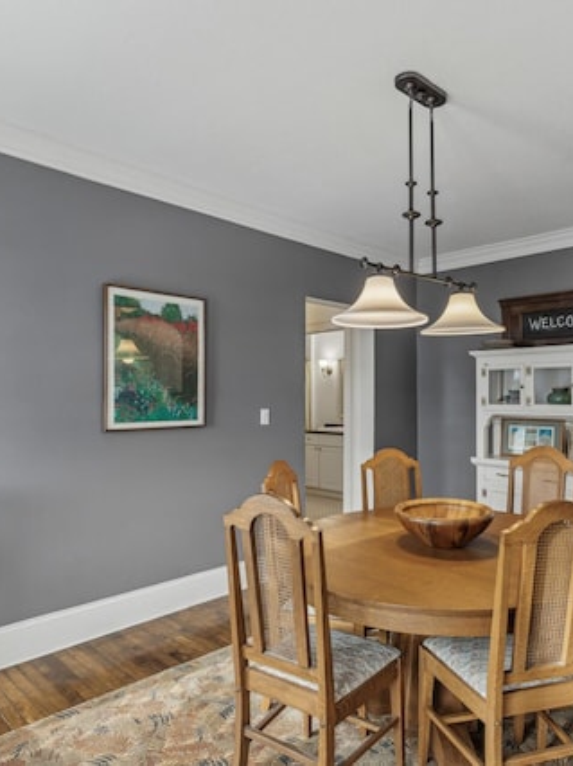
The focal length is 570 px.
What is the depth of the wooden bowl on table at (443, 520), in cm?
218.9
